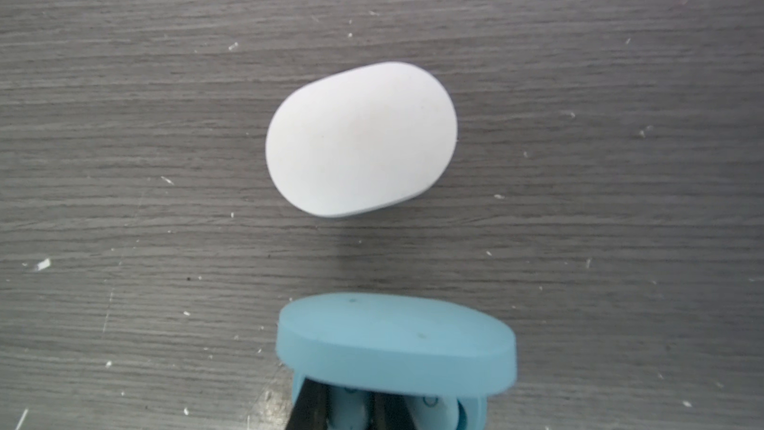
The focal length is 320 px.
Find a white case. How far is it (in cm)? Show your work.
Position in the image: (361, 138)
Edge pixels: (267, 167), (455, 112)
Apparent size = √((455 - 267)² + (167 - 112)²) = 196 px
Actual size ≈ 5.9 cm
Depth = focal length · actual size / apparent size = 320 · 5.9 / 196 = 9.6 cm
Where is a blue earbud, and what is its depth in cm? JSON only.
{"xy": [347, 417], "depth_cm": 8.6}
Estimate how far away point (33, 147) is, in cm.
13.4
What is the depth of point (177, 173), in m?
0.127
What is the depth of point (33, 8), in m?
0.139
